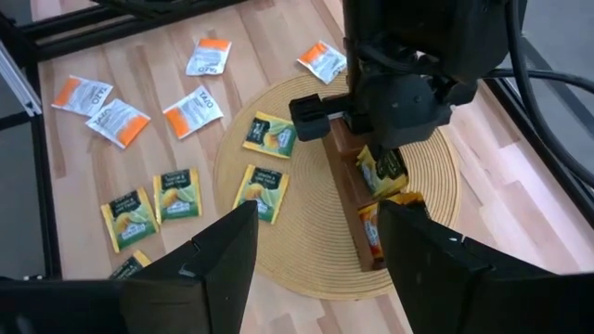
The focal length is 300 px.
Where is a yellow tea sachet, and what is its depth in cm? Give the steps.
Location: (264, 182)
Edge pixels: (240, 186), (281, 200)
Size in the image = √((281 - 240)² + (200 - 186)²) = 43 px
True size ≈ 6.4 cm
Distance from the camera = focal length × true size / size in the image = 300 × 6.4 / 43 = 44.7 cm
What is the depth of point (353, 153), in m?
0.424
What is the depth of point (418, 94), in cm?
25.0
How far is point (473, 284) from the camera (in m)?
0.062
